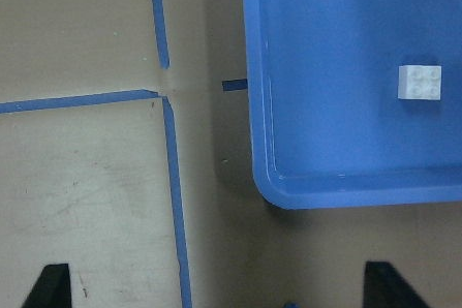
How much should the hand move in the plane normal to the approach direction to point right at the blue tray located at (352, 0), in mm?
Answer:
You'd move 152 millimetres right and 115 millimetres up.
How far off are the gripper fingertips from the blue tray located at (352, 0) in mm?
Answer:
Around 377 millimetres, I'd say.
